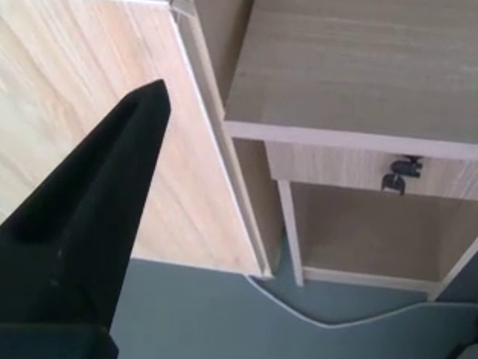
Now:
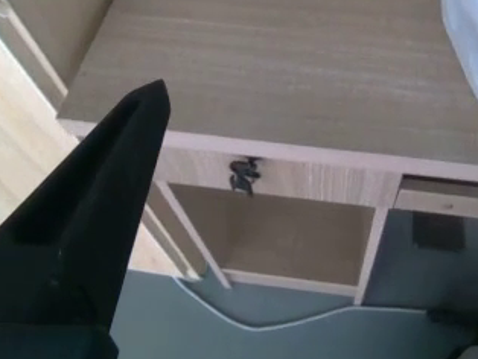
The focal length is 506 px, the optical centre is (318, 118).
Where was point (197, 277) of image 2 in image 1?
[270, 275]
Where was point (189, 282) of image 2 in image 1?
[262, 280]
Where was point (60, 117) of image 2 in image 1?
[226, 119]
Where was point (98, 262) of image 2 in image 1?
on the gripper
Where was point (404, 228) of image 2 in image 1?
hidden
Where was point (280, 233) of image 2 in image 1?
[357, 230]
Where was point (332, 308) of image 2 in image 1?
[406, 304]
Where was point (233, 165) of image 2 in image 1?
[395, 164]
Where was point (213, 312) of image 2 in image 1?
[288, 310]
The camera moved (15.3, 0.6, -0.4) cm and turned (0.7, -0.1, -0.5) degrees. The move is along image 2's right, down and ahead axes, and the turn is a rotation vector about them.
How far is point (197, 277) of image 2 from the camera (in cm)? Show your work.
Match in image 1: (270, 275)
Lens distortion: small
With the camera's turn undone = (270, 275) rotated by (-0.7, 0.1, 0.5) degrees = (269, 281)
Shift in x = 269 - 197 = 72 px
Pixels from centre = 269 - 318 = -49 px
Depth = (focal length * move right - pixels from centre * move ahead) / shift = (506 * 15.3 - (-49) * (-0.4)) / 72 = (7741.8 - 19.6) / 72 = 7722.2 / 72 = 107.3 cm
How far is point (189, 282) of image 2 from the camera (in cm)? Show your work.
Match in image 1: (262, 280)
Lens distortion: small
With the camera's turn undone = (262, 280) rotated by (-0.7, 0.1, 0.5) degrees = (261, 286)
Shift in x = 261 - 189 = 72 px
Pixels from centre = 261 - 318 = -57 px
Depth = (focal length * move right - pixels from centre * move ahead) / shift = (506 * 15.3 - (-57) * (-0.4)) / 72 = (7741.8 - 22.8) / 72 = 7719 / 72 = 107.2 cm
